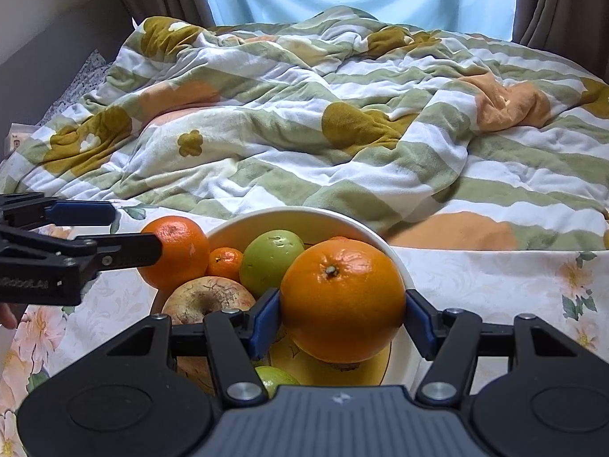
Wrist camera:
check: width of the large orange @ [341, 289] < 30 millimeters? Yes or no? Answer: no
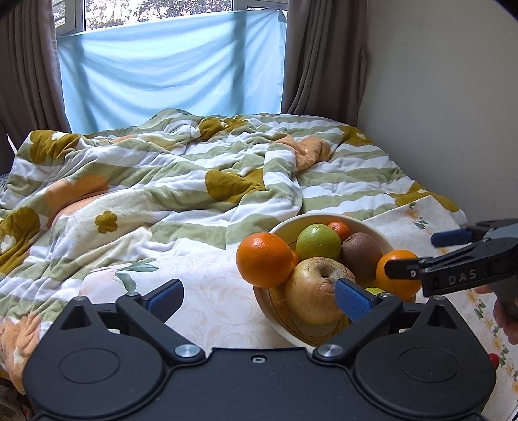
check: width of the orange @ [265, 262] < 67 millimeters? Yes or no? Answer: yes
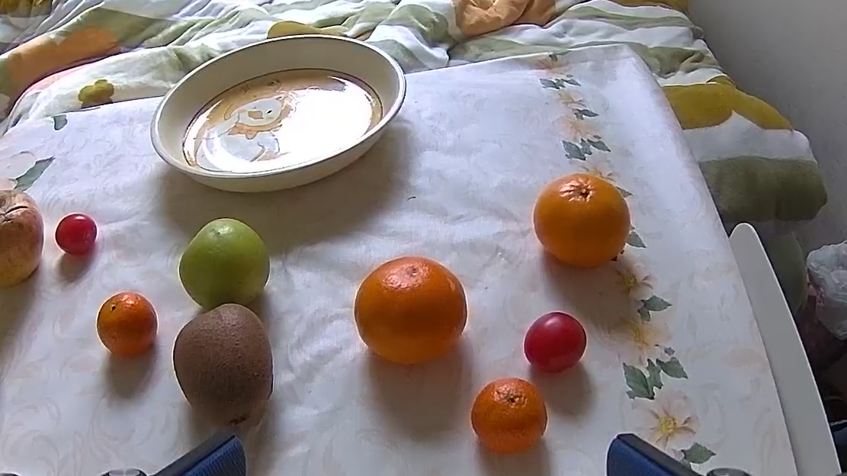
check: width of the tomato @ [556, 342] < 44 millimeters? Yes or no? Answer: yes
